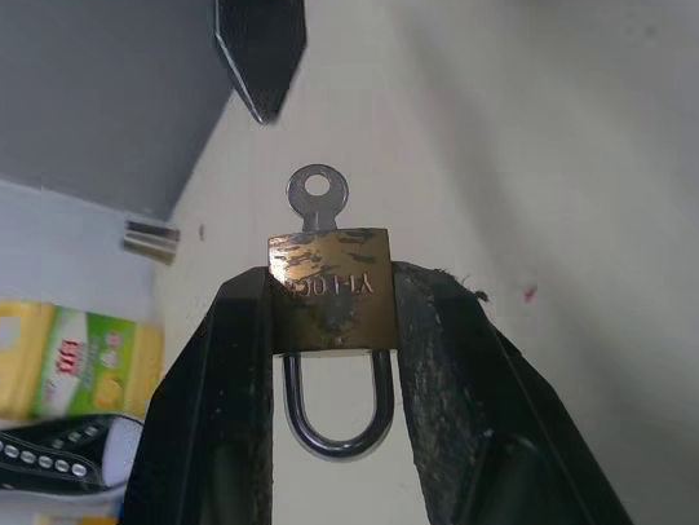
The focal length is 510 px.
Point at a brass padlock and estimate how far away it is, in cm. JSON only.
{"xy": [333, 298], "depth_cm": 9.1}
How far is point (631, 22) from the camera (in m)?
0.149
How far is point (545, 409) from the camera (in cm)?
6.2
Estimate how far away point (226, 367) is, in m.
0.067
